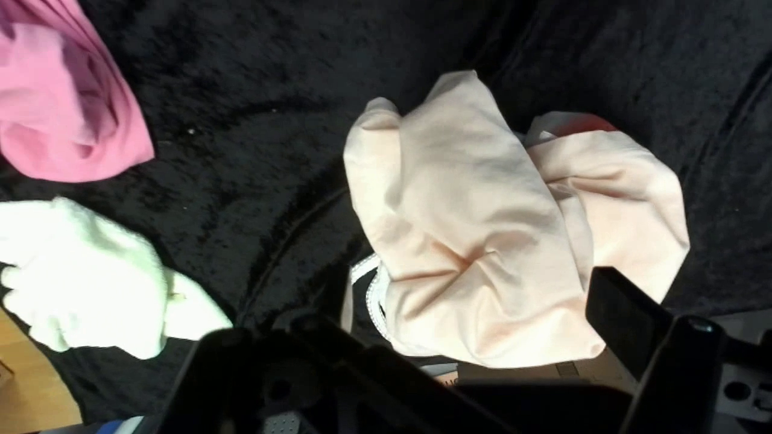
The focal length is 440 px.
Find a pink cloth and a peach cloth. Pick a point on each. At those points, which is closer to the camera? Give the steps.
Pink cloth: at (73, 128), depth ≈ 33.1 cm
Peach cloth: at (494, 219), depth ≈ 30.0 cm
Compare the depths: 30.0 < 33.1
Closer: peach cloth
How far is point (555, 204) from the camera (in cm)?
28.5
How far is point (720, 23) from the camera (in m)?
0.331
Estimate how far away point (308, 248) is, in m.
0.450
